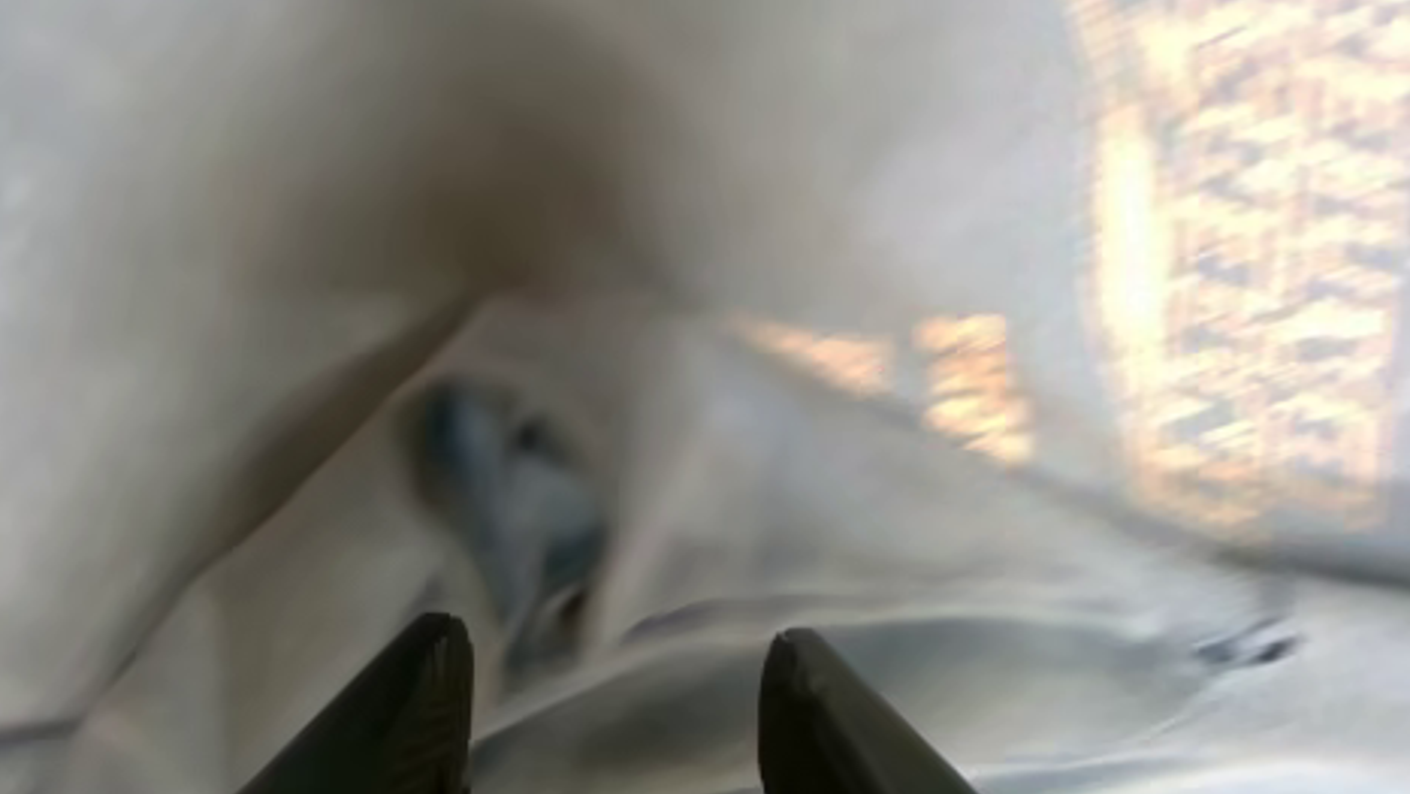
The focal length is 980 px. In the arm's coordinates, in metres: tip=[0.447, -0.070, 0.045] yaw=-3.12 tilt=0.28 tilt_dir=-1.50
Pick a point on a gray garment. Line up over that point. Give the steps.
Gray garment: pixel (185, 73)
Going straight down, the gripper lands at: (623, 496)
Error right in the picture ≈ -0.060 m
Error up in the picture ≈ 0.059 m
Picture right, in the arm's axes = (cos(yaw), sin(yaw)) = (cos(-3.12), sin(-3.12)) = (-1.000, -0.022)
Picture up, in the arm's axes = (-sin(yaw), cos(yaw)) = (0.022, -1.000)
Move = error right × picture right + error up × picture up = -0.060 × (-1.000, -0.022) + 0.059 × (0.022, -1.000) = (0.061, -0.058) m
Target = tip + move = (0.447, -0.070) + (0.061, -0.058) = (0.508, -0.128) m
Length of the move = √(0.061² + (-0.058)²) = 0.084 m
Lined up already (within 0.02 m)? 0.084 ≥ 0.02, so no
